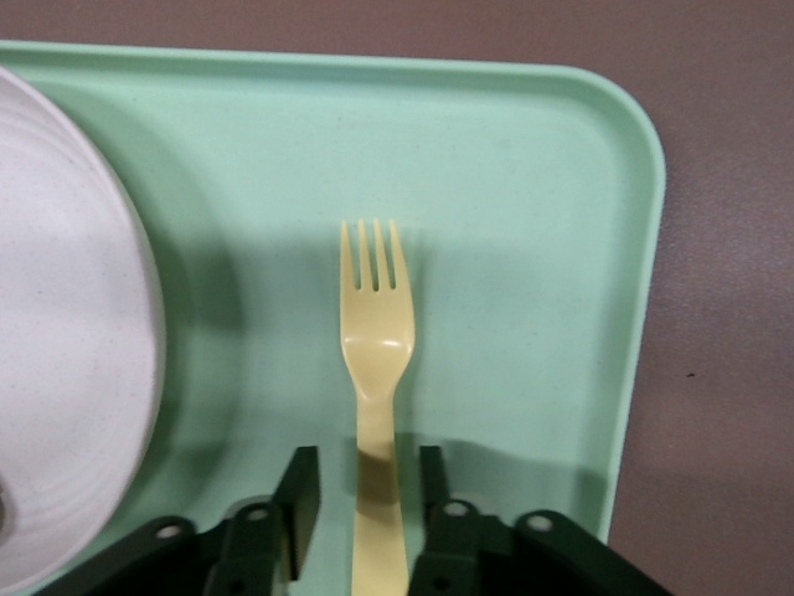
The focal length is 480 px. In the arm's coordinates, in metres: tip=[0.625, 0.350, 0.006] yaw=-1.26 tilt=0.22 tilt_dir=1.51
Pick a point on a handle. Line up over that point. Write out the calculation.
Handle: pixel (377, 466)
Going straight down, the gripper lands at: (368, 474)
Gap right in the image ≈ 0.007 m
Gap up in the image ≈ 0.009 m
Image right, in the arm's axes = (cos(yaw), sin(yaw)) = (cos(-1.26), sin(-1.26)) = (0.306, -0.952)
Image up, in the arm's axes = (-sin(yaw), cos(yaw)) = (0.952, 0.306)
Move = gap right × image right + gap up × image up = 0.007 × (0.306, -0.952) + 0.009 × (0.952, 0.306) = (0.011, -0.004) m
Goal = tip + move = (0.625, 0.350) + (0.011, -0.004) = (0.636, 0.346) m
Length of the move = √(0.011² + (-0.004)²) = 0.012 m
Lined up to begin with (within 0.02 m)? 0.012 < 0.02, so yes
